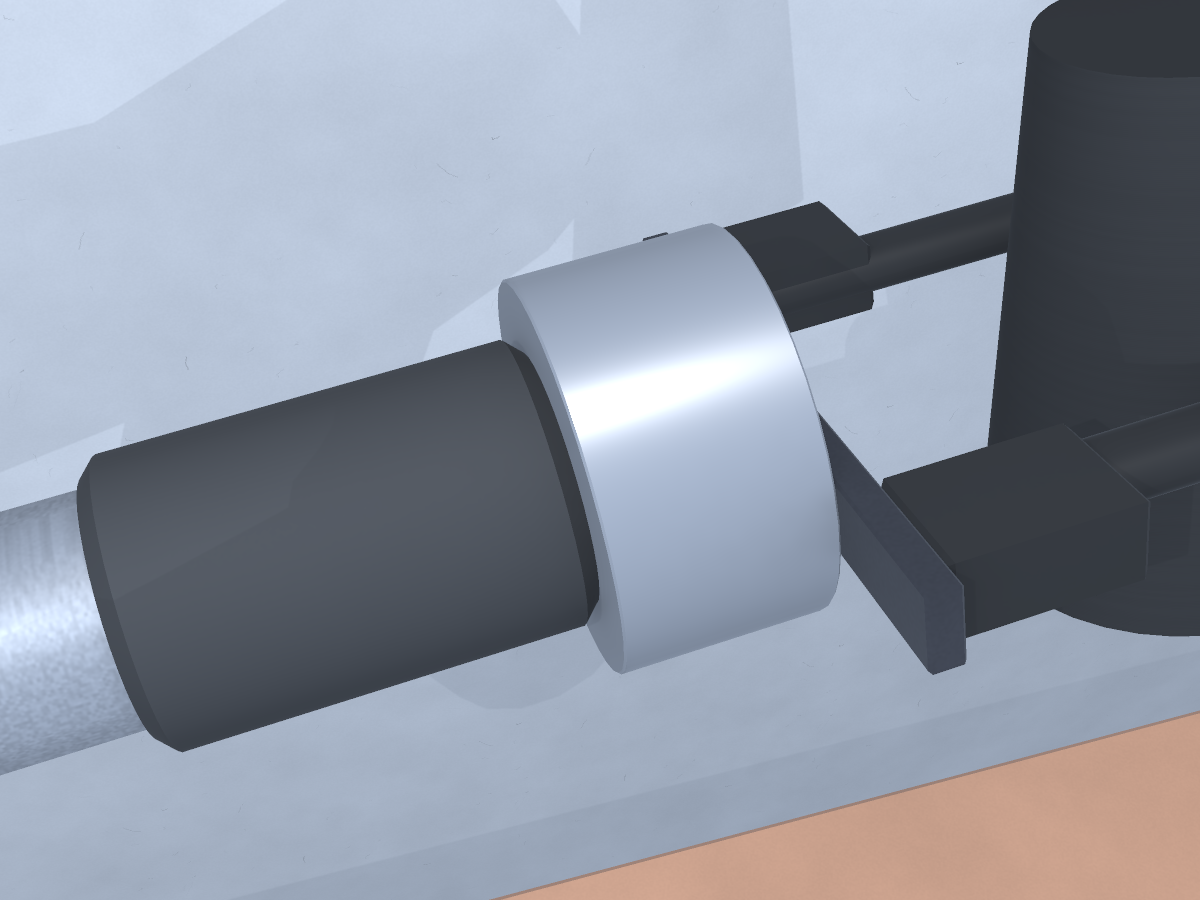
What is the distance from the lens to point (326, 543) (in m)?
0.235

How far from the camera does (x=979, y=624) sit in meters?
0.227

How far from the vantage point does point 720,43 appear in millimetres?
472

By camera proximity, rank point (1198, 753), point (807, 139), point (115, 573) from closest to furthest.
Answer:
1. point (115, 573)
2. point (1198, 753)
3. point (807, 139)

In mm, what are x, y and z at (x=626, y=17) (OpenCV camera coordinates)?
(8, -126, 456)

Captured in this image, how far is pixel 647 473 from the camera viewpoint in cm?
23.3

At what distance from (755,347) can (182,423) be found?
0.319 m

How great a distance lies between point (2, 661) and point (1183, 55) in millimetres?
202

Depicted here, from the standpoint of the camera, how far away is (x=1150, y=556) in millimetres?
277

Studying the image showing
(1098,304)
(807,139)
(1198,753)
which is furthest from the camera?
(807,139)

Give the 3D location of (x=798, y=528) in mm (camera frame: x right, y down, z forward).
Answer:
(30, 12, 241)

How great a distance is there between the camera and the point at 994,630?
2.477 ft

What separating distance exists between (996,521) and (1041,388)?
6.0cm

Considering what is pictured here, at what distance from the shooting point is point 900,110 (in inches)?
20.10

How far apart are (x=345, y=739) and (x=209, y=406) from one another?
0.204 metres

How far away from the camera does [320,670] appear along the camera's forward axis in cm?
24.1

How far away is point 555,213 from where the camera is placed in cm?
49.8

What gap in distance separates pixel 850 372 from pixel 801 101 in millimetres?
130

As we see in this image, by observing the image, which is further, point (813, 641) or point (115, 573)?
point (813, 641)

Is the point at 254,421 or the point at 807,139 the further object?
the point at 807,139

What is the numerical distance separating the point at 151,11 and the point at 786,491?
258 millimetres

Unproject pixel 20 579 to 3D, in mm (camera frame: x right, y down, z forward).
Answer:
(-87, 19, 235)
